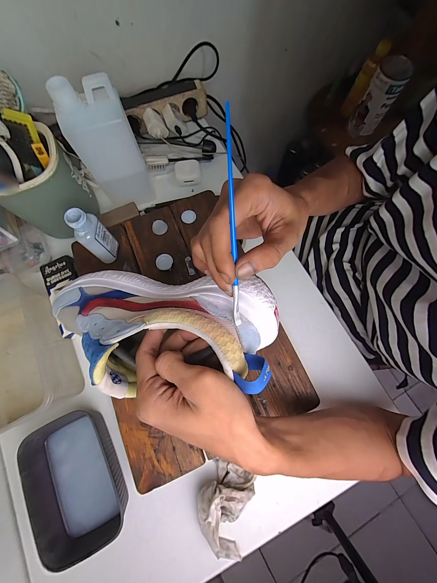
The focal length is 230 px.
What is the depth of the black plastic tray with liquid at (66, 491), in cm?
32.7
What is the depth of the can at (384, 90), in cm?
66.1
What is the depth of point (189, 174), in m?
0.466
